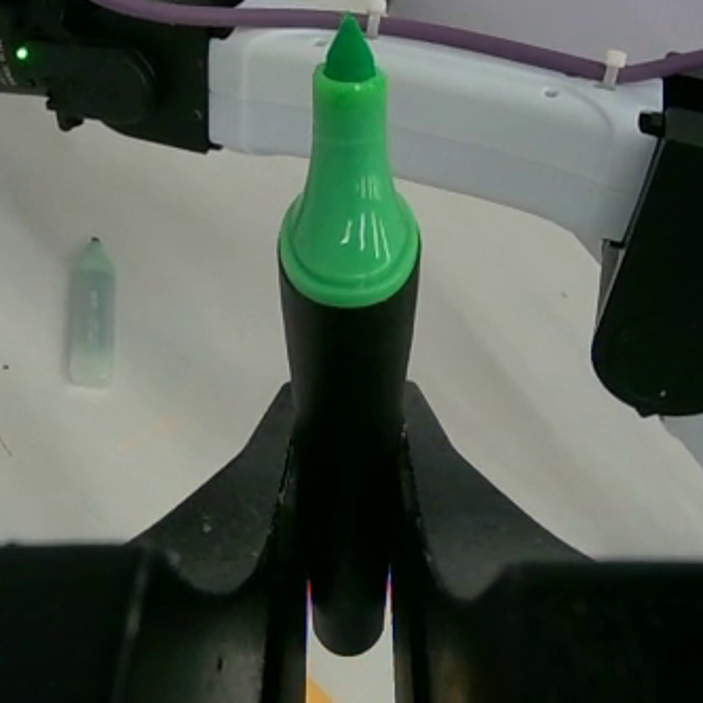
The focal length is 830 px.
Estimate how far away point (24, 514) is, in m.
0.384
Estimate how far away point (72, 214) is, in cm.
51.3
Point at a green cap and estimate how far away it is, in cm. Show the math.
Location: (349, 231)
Endpoints: (336, 305), (386, 76)
Apparent size = √((386 - 336)² + (305 - 76)²) = 234 px
Real size ≈ 2.5 cm
Distance = focal length × real size / apparent size = 830 × 2.5 / 234 = 8.9 cm
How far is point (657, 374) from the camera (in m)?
0.341
